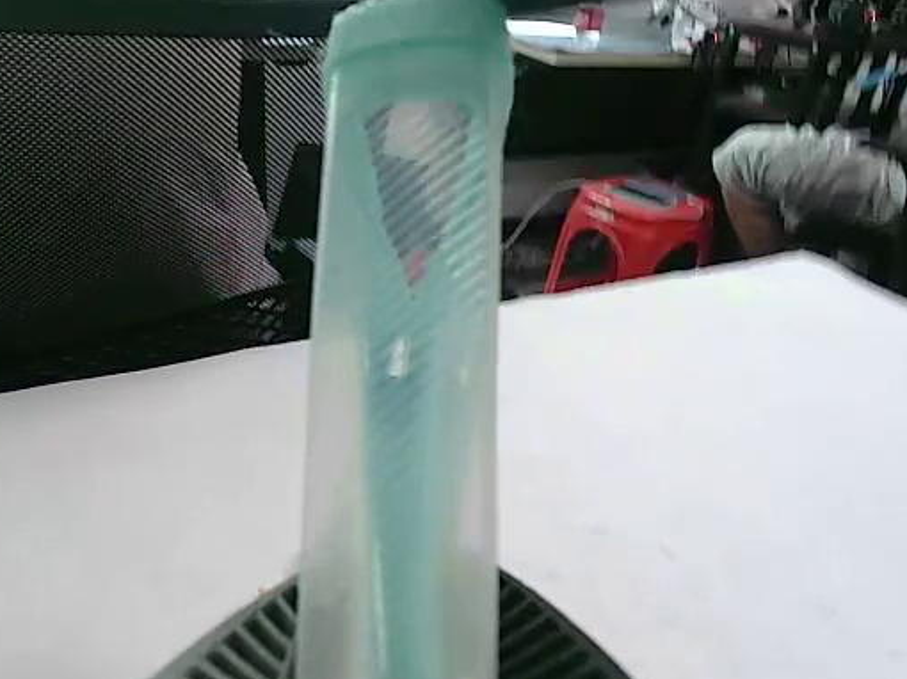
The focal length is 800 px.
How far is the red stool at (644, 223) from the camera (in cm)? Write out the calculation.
Real span ≈ 35.2 cm
Edge pixels: (558, 239), (711, 211)
Span in pixels = √((711 − 558)² + (239 − 211)²) = 156 px
Depth = focal length × real span ÷ span in pixels = 800 × 35.2 ÷ 156 = 180.5 cm
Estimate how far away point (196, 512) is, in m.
0.408
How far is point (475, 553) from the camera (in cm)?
14.0
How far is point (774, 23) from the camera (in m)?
1.765
